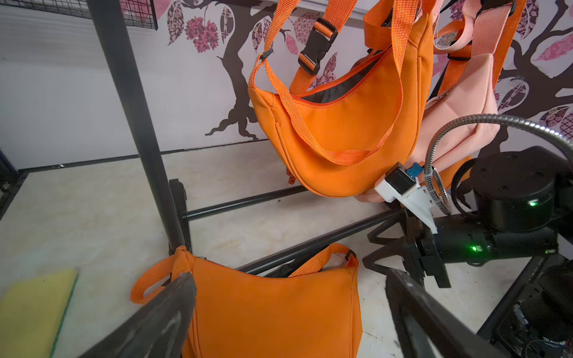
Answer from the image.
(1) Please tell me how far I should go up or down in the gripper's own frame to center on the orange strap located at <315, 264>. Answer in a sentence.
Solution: It's 23.7 centimeters down.
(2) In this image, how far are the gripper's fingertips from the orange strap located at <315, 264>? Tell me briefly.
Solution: My estimate: 32.1 centimeters.
